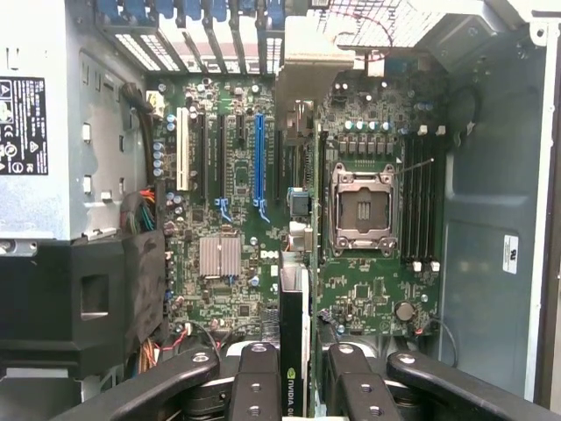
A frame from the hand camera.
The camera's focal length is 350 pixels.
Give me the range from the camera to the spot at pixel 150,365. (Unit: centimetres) 32.2 cm
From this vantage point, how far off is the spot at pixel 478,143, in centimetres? 32.7 cm
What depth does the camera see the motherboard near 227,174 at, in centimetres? 37.7 cm
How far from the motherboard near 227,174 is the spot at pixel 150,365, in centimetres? 20.3 cm
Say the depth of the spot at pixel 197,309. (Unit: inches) 15.2 in
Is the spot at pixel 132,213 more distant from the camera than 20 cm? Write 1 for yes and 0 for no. 1
